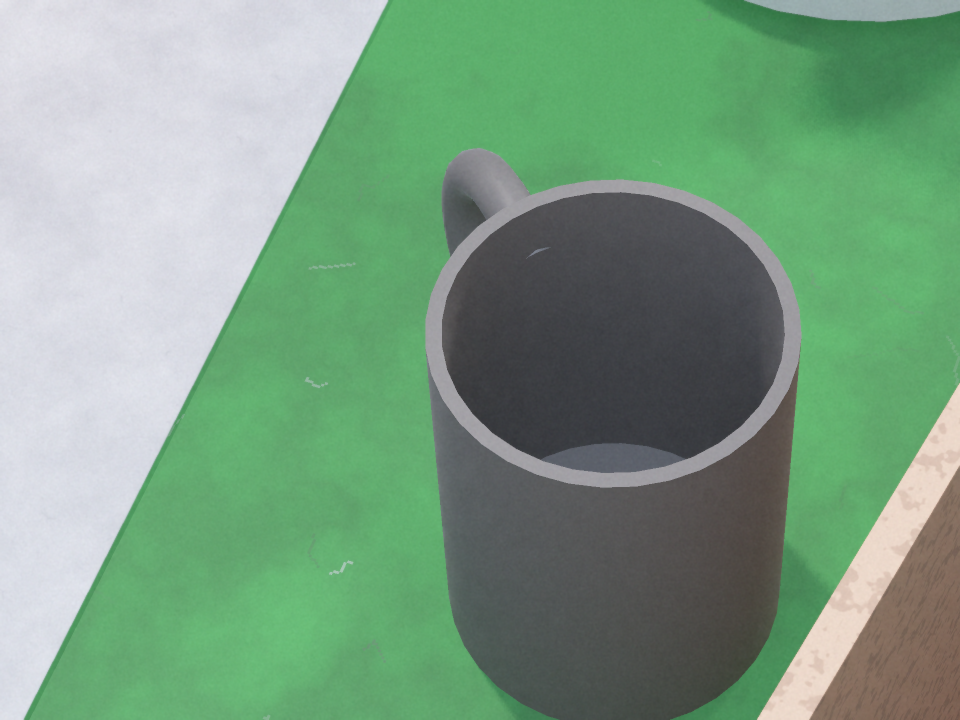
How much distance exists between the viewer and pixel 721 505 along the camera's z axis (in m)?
0.54

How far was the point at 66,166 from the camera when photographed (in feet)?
5.89

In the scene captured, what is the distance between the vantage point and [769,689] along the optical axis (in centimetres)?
60.5

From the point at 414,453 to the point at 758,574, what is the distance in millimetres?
94

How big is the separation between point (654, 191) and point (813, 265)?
109mm

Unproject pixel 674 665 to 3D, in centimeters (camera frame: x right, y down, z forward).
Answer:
(3.8, 5.9, 58.4)

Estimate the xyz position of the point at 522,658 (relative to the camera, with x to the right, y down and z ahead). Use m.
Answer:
(0.008, 0.058, 0.589)

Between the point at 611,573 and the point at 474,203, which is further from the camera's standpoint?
the point at 474,203

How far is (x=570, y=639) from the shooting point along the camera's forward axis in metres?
0.57

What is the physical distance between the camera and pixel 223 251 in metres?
1.76

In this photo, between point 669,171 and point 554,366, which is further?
point 669,171

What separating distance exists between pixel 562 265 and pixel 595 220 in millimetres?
14

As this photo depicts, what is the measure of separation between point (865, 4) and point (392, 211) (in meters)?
0.12

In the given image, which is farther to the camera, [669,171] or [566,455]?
[669,171]

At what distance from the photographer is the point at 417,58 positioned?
70.2 cm

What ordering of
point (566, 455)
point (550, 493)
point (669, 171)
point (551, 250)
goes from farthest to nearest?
point (669, 171), point (566, 455), point (551, 250), point (550, 493)

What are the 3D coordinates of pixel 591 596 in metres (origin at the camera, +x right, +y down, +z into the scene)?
(0.021, 0.044, 0.559)

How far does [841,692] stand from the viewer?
425 millimetres

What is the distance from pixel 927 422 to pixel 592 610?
111 mm

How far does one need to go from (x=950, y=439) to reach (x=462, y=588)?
0.573ft

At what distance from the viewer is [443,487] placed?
1.875ft

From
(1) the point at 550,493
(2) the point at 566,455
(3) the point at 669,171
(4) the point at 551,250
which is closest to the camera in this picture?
(1) the point at 550,493

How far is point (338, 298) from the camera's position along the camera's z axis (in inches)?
26.15
